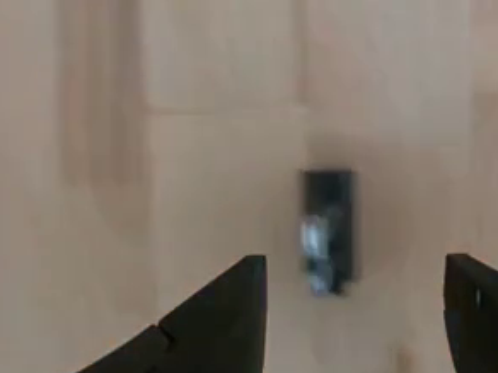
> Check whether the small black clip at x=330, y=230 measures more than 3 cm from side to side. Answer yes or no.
no
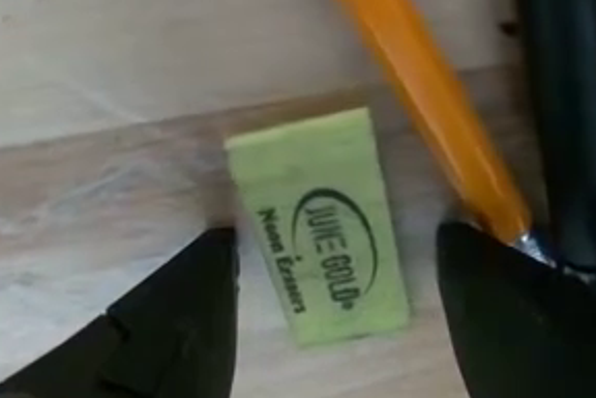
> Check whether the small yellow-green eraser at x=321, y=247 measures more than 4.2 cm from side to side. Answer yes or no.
no
